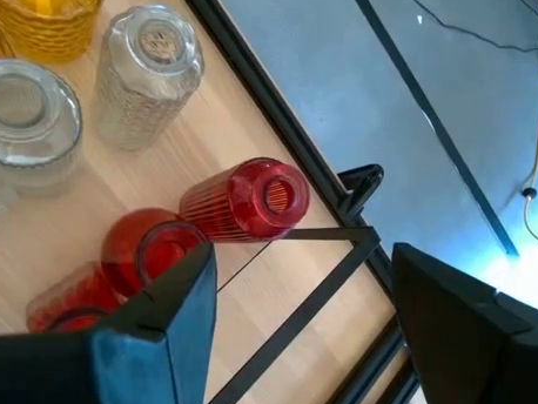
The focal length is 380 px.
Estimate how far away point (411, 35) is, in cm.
178.2
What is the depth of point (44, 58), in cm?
26.8
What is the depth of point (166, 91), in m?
0.20
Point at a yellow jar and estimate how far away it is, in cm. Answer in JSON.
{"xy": [47, 22], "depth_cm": 22.2}
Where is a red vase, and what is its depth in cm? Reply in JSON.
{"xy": [248, 204], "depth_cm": 21.0}
